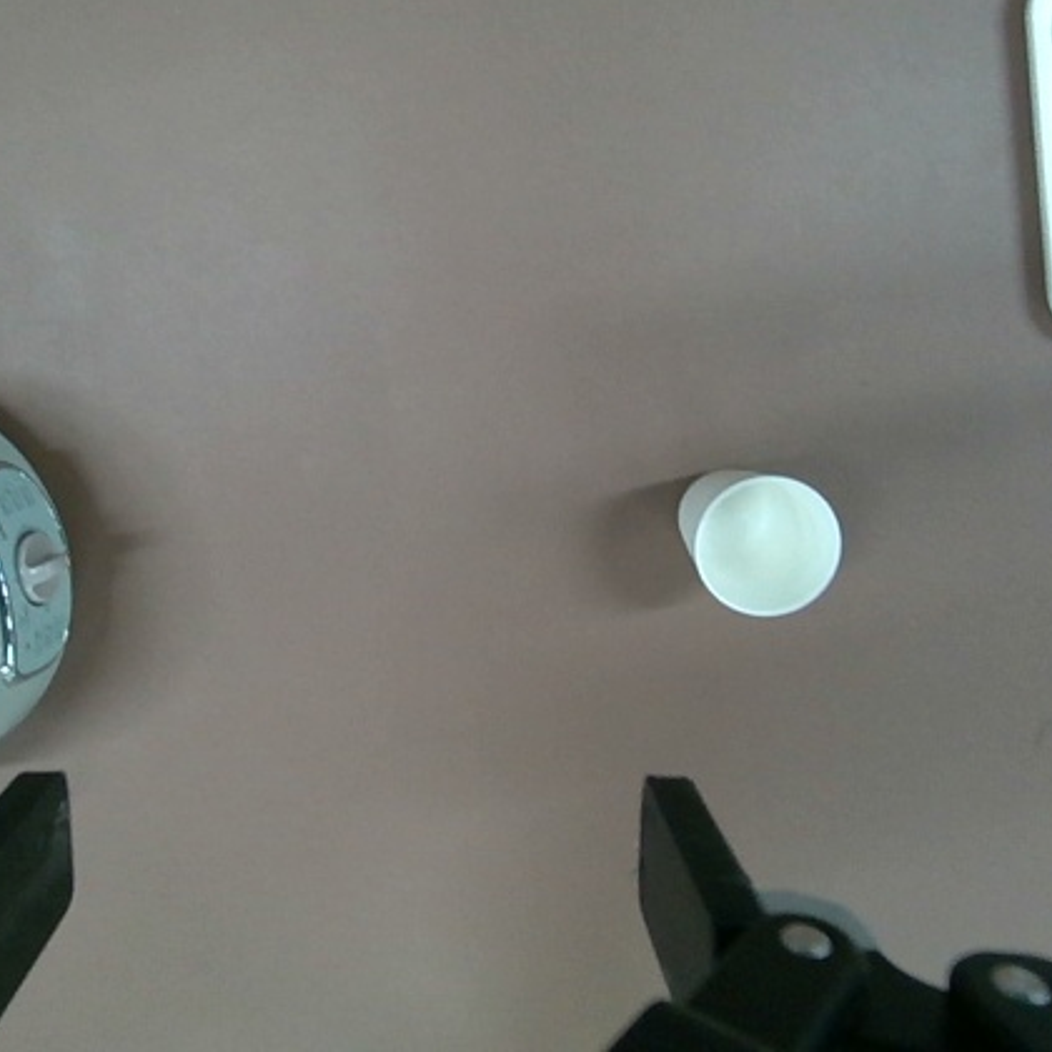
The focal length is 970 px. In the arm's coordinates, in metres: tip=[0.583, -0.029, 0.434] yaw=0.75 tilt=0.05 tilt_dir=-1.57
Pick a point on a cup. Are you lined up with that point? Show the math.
Cup: pixel (762, 537)
Spot straight below the gripper: (424, 473)
Offset right in the picture ≈ 0.191 m
Offset up in the picture ≈ -0.032 m
Picture right, in the arm's axes = (cos(yaw), sin(yaw)) = (cos(0.75), sin(0.75)) = (0.732, 0.682)
Picture up, in the arm's axes = (-sin(yaw), cos(yaw)) = (-0.682, 0.732)
Move = offset right × picture right + offset up × picture up = 0.191 × (0.732, 0.682) + (-0.032) × (-0.682, 0.732) = (0.162, 0.107) m
Target = tip + move = (0.583, -0.029) + (0.162, 0.107) = (0.745, 0.078) m
Distance to move = √(0.162² + 0.107²) = 0.194 m
Lined up (within 0.02 m)? 0.194 ≥ 0.02, so no
